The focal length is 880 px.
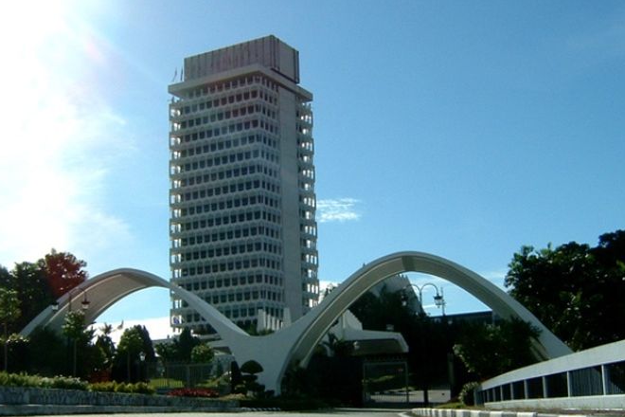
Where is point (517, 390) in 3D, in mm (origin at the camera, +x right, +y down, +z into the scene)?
(4560, 4056, 19729)

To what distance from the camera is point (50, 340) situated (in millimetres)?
63167

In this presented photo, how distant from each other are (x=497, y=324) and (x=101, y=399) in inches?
1251

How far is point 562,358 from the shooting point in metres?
13.9

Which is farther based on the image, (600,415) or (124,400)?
(124,400)

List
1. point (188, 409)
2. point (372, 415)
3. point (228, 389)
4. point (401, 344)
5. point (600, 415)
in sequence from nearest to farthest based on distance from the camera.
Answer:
point (600, 415), point (372, 415), point (188, 409), point (228, 389), point (401, 344)

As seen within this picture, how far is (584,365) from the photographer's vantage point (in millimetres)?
12407

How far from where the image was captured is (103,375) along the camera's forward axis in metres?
59.5

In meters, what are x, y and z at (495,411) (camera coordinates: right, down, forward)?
(2.13, 2.36, 10.31)

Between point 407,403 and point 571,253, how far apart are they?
47.4 feet

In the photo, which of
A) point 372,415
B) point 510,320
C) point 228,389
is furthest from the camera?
point 228,389

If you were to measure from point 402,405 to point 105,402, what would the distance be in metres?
35.1

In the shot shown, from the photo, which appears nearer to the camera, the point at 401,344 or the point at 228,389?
the point at 228,389

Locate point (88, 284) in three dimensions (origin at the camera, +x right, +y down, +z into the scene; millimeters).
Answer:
(-17000, 5788, 66892)

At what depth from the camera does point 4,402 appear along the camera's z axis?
19767 mm

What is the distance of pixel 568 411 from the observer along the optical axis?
9660 mm

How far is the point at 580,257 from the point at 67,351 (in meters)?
35.4

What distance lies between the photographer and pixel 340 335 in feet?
233

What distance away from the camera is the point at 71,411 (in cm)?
2120

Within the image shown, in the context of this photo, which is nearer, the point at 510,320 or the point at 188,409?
the point at 188,409

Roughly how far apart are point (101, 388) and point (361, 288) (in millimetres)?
33873

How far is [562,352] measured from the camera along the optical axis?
155ft

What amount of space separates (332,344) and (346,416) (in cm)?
4799
